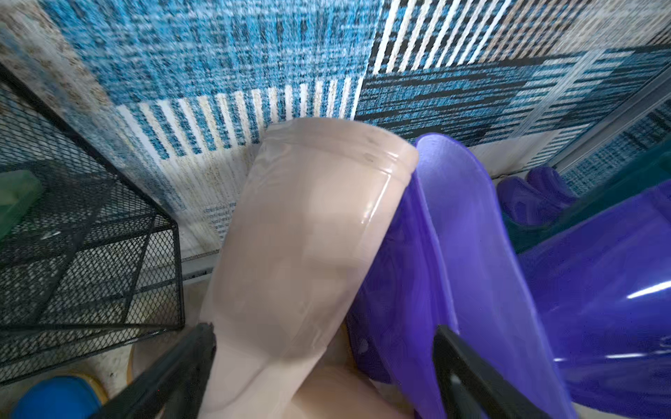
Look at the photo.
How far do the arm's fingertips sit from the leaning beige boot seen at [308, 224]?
1.9 inches
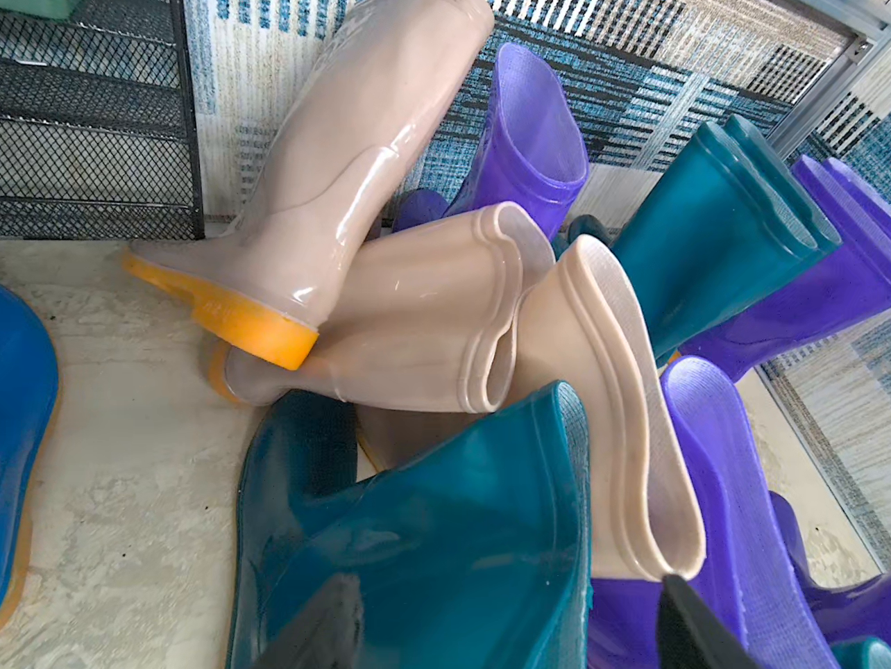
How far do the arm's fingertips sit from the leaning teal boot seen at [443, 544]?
6.1 inches
